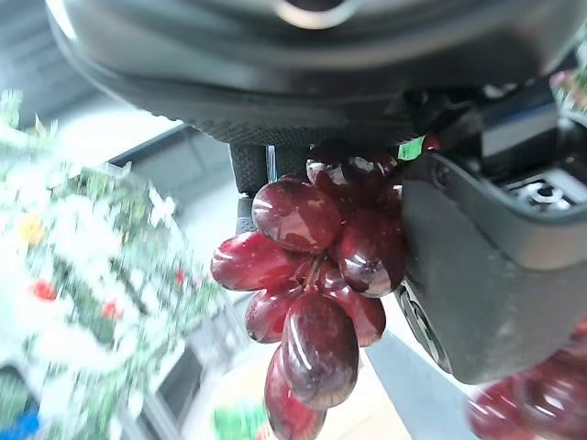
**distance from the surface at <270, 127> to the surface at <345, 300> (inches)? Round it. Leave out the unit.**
2

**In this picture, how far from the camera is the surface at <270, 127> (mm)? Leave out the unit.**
72

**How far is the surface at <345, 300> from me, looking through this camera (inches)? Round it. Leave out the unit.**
3

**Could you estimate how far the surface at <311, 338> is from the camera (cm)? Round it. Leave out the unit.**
7

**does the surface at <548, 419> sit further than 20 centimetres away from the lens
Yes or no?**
no

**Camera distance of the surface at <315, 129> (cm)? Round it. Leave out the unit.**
7

